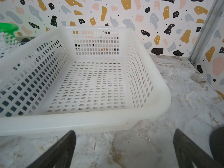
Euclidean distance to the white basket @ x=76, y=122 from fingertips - 5.0 cm
